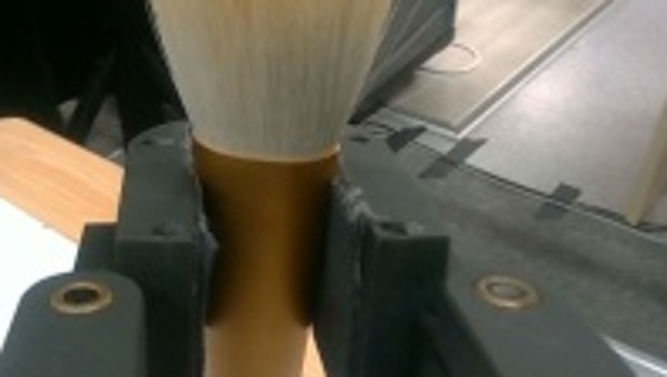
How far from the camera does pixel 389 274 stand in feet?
0.268

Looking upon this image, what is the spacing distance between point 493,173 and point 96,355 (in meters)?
1.721

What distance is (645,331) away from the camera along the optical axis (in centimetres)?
137.9

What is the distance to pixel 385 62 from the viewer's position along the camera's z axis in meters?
1.928

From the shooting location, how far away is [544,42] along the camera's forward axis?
227.5 cm

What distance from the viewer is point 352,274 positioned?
0.085 meters

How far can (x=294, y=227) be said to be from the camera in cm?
9.6

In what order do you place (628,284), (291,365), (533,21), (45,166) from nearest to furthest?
(291,365) < (45,166) < (628,284) < (533,21)

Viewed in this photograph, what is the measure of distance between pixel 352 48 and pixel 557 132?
1.873 m

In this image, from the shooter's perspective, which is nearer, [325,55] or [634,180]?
[325,55]

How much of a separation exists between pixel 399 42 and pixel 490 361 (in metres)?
1.940

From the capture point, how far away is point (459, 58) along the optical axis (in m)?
2.189

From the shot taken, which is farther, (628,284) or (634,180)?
(634,180)

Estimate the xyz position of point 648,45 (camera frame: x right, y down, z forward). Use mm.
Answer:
(859, -397, 2242)

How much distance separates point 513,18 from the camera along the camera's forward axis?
240.4 cm

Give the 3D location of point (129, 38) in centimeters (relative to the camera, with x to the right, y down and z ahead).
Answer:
(-42.6, -31.5, 149.5)

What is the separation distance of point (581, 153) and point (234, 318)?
5.925ft

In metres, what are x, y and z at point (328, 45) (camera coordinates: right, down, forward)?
(-0.001, -0.016, 0.084)

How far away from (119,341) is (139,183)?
0.099 ft

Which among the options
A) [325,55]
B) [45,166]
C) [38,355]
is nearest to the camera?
[38,355]

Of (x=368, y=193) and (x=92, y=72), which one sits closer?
(x=368, y=193)

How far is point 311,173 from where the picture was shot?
0.094m

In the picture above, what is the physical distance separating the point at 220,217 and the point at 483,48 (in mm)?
2225
